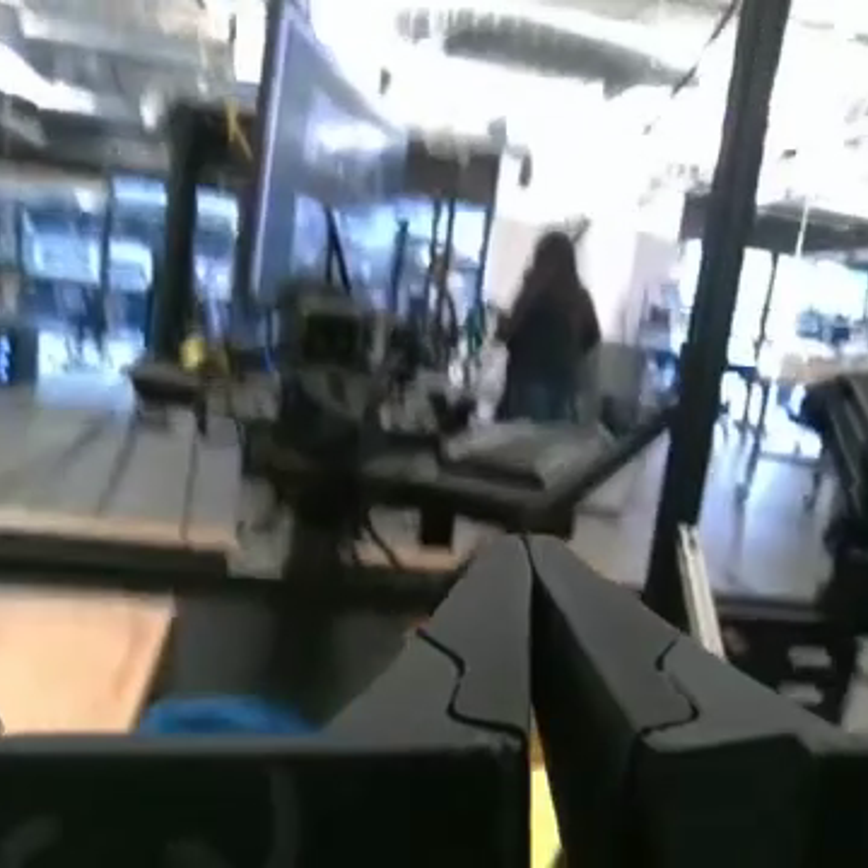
**Question:** What is the remaining forward travel for the fingers to reach the blue cloth at column 215, row 714?
1: 15 inches 2: 11 inches
**Answer:** 2

**Question:** Should you shift left or right to be lined up with the blue cloth at column 215, row 714?
1: left 2: right
**Answer:** 1

